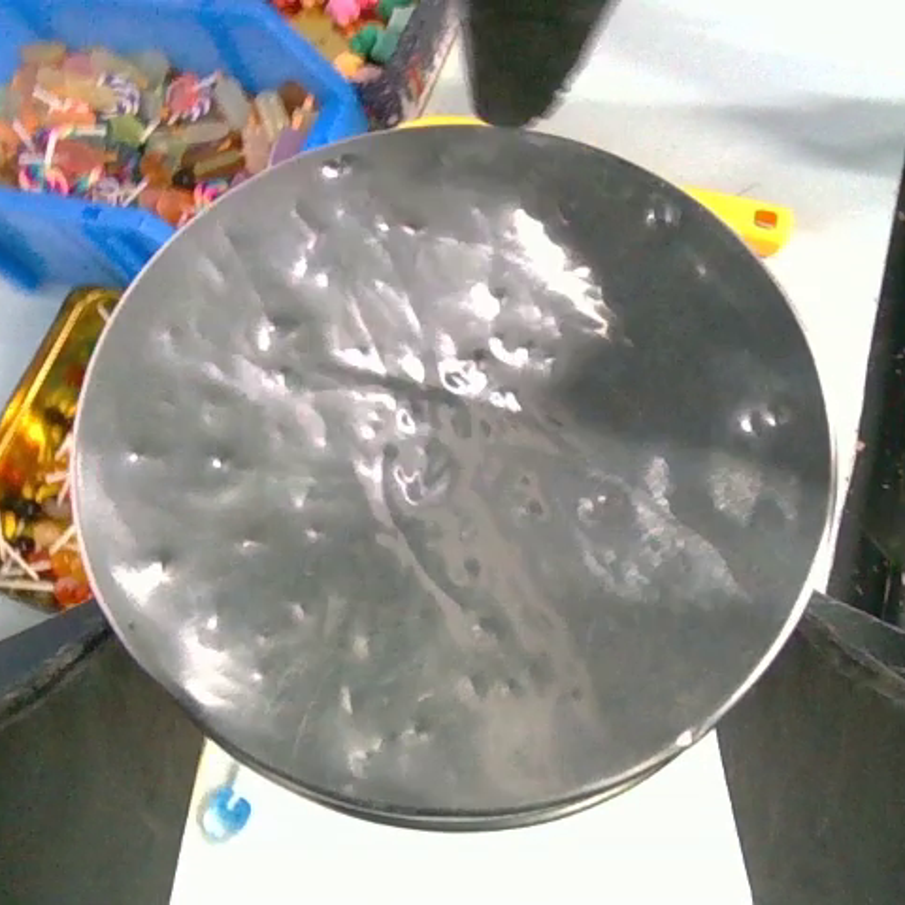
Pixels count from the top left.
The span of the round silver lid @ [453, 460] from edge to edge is 0.08 meters.
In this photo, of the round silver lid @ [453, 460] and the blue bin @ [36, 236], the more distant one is the blue bin.
